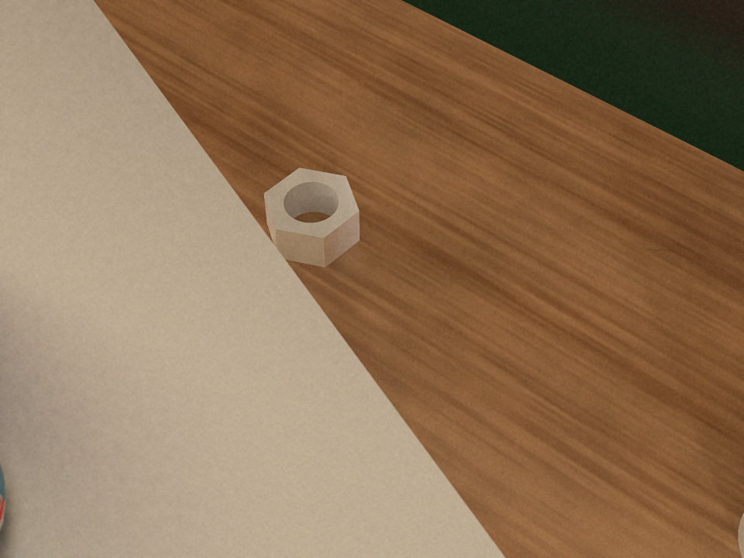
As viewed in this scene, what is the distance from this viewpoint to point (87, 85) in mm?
375

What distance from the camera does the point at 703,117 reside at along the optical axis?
667 mm

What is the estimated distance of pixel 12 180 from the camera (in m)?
0.350

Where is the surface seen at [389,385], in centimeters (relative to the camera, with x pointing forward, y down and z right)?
(52.3, 4.5, 0.7)

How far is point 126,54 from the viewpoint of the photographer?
1.258 ft

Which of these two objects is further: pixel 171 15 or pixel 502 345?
pixel 171 15

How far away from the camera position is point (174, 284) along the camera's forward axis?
327 millimetres

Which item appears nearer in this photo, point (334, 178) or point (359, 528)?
point (359, 528)

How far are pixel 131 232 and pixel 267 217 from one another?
233mm

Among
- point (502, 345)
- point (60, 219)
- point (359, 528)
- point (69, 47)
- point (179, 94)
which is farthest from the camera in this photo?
point (179, 94)

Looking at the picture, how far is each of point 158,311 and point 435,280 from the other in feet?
0.824

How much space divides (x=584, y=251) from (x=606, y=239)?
0.51 inches

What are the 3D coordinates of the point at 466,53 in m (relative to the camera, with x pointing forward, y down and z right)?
(0.653, -0.118, 0.050)

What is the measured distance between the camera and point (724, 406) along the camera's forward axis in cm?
51.6

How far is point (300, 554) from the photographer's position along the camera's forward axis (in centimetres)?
27.8

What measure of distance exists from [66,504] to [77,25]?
0.170 metres

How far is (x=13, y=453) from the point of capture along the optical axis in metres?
0.295
